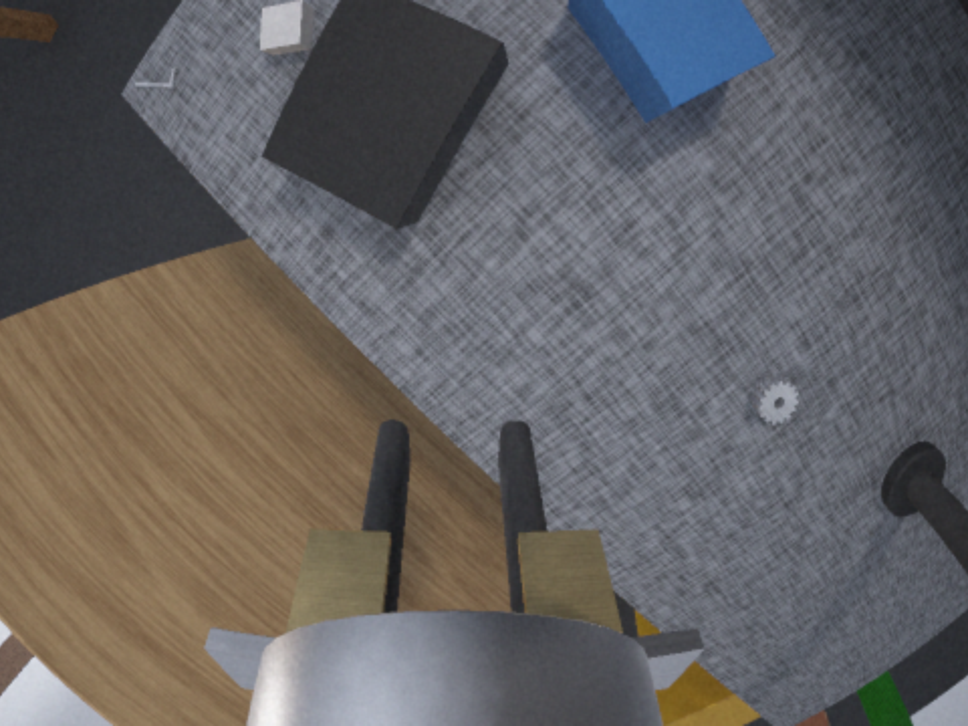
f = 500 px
(1) What's the distance from my viewpoint to the box at (672,47)? I need it in millimeters. Answer in JSON.
Solution: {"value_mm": 235}
(2) How far must I push the gripper forward so the fingertips line up with the block at (287,29)? I need it in millimeters. Answer in JSON.
Solution: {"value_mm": 294}
(3) side-to-side offset of the box at (386,105) from fingertips
I need it in millimeters. Answer in JSON. Positive means right.
Solution: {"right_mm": -45}
(4) Can you tell which is nearer the fingertips, the spot at pixel (678,263) or the gear? Answer in JSON.
Solution: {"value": "spot at pixel (678,263)"}
